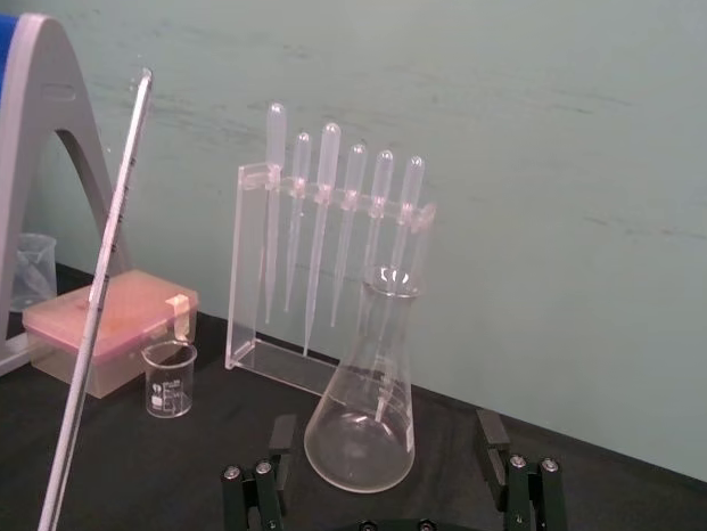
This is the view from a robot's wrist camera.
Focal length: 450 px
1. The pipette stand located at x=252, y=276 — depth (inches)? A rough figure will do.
~17 in
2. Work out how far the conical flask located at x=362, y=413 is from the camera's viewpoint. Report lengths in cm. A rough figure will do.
~33 cm
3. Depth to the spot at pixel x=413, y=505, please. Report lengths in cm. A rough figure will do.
~31 cm
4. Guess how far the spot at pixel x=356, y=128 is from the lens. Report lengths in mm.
~656 mm
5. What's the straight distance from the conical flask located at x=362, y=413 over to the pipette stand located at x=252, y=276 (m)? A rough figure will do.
~0.17 m
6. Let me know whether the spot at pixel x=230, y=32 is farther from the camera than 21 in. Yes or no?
Yes
